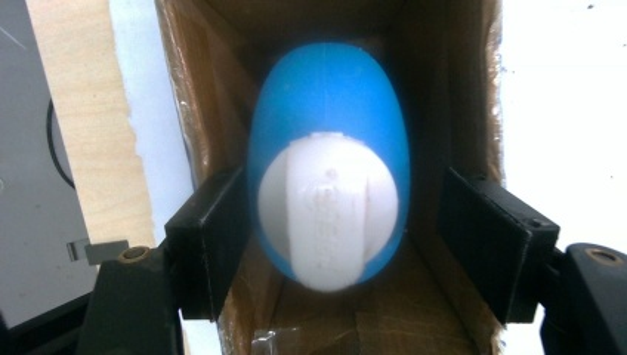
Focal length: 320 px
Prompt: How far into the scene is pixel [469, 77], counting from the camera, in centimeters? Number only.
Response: 10.5

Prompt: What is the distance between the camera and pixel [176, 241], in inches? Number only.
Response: 2.7

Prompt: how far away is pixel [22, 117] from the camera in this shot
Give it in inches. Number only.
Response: 38.0

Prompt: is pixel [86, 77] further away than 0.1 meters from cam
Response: Yes

